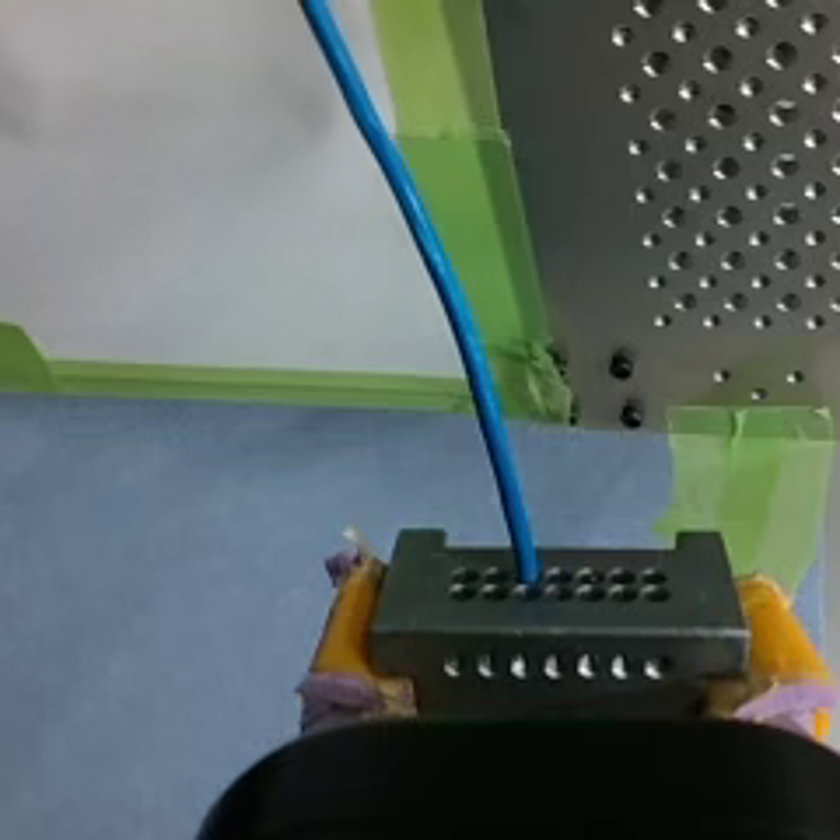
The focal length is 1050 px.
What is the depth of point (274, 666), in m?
0.694
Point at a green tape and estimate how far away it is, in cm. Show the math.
Pixel: (750, 453)
Edges: (673, 487), (823, 501)
Size in the image = sqrt((823 - 673)^2 + (501 - 487)^2) = 151 px
Real size: about 7.0 cm
Distance from the camera = focal length * real size / size in the image = 1050 * 7.0 / 151 = 48.7 cm
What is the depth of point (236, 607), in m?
0.679
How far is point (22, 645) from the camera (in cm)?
70.1
